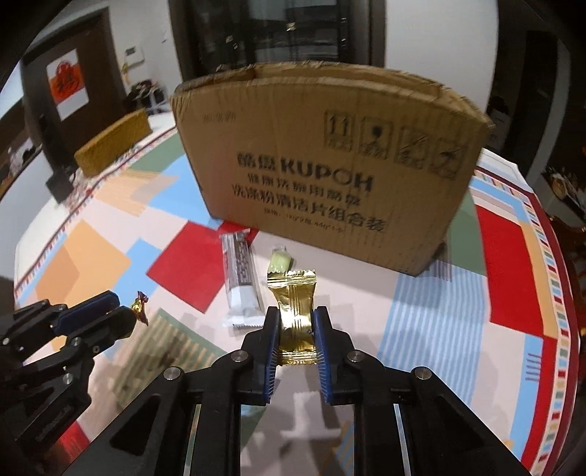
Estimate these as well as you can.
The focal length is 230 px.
How far is the point at x=223, y=170 from me, looking through this camera?
Answer: approximately 177 mm
Is the gap between the camera and the point at x=344, y=288 smaller than 81 mm? True or false?
Answer: false
What's the depth to the point at x=207, y=279?
Answer: approximately 202 mm
whether the point at x=364, y=320 is farther from the viewer than the point at x=430, y=103
True or false?
Answer: true
How much distance separates the camera from the point at x=414, y=189?
Answer: approximately 121 mm
